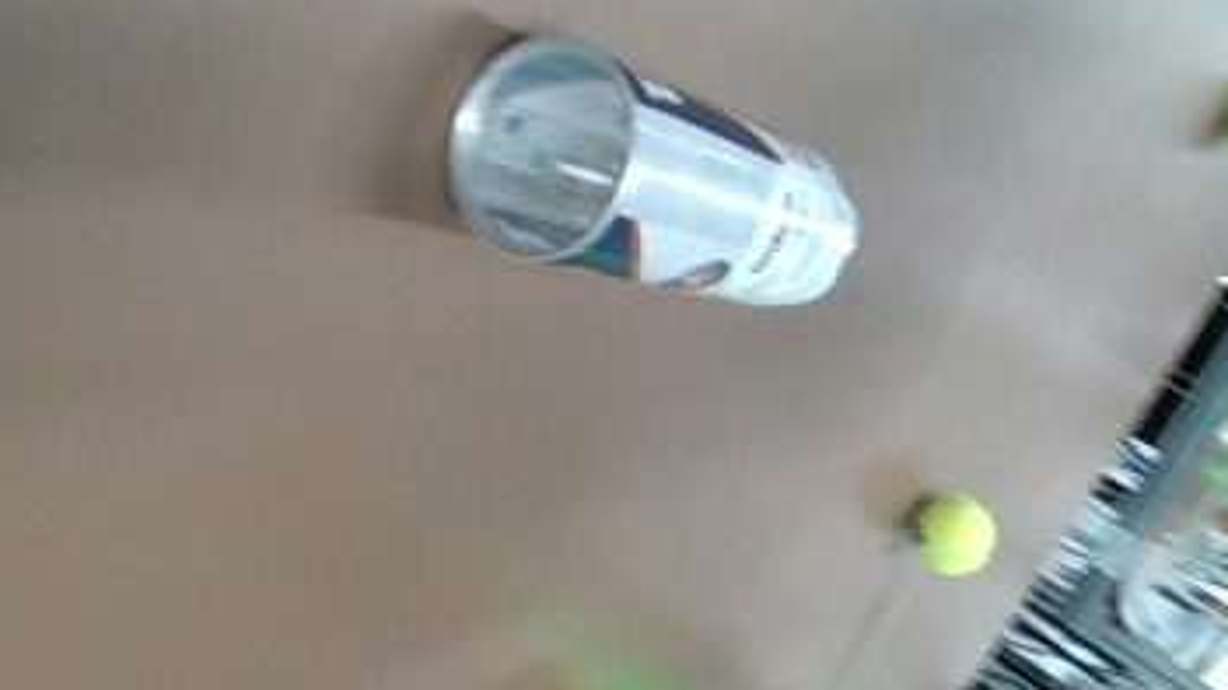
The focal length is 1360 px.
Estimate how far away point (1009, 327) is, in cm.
106.8
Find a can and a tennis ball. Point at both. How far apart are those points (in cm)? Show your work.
Can: pixel (586, 166), depth: about 46.1 cm
Tennis ball: pixel (953, 527), depth: about 115.5 cm
Offset across the image: about 36.6 cm
Depth offset = 115.5 - 46.1 = 69.4 cm
Distance = sqrt(offset across the image^2 + depth offset^2) = sqrt(36.6^2 + 69.4^2) = 78.5 cm
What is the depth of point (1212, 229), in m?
1.389
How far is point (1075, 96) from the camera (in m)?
0.901
